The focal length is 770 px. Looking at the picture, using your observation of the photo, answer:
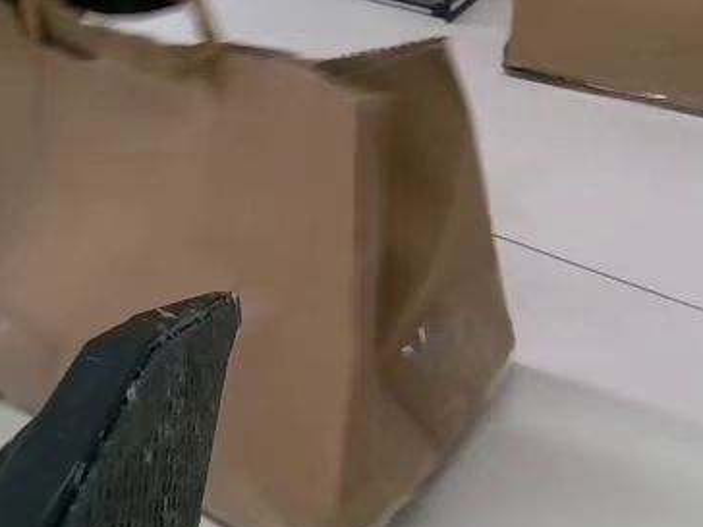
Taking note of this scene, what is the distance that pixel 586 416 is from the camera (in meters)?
0.260

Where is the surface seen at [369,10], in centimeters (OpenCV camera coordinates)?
(1.4, -18.0, 53.7)

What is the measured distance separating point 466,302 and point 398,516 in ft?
0.224

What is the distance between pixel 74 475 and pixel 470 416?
201 millimetres

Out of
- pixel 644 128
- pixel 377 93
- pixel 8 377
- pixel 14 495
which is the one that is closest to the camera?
pixel 14 495

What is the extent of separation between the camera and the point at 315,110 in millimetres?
173

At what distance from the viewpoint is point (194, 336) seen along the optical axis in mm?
90

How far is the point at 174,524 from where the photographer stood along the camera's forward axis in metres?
0.081

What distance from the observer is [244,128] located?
186 mm

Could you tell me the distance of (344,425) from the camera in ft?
0.638

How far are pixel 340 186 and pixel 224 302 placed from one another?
7.7 centimetres

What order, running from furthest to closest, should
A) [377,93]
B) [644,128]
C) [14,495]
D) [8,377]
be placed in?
[644,128] > [8,377] > [377,93] > [14,495]

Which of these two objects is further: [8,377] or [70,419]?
[8,377]

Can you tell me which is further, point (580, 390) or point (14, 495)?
point (580, 390)

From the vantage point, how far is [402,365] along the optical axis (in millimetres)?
208

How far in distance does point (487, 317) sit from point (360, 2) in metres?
0.365

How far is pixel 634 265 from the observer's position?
324 mm

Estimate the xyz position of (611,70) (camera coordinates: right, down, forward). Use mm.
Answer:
(155, -115, 438)

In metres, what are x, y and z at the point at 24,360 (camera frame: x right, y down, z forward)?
(-0.103, 0.030, 0.251)

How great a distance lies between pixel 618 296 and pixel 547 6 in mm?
208

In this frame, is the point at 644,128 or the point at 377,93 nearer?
the point at 377,93

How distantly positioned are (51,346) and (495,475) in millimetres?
144

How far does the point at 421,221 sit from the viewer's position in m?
0.199
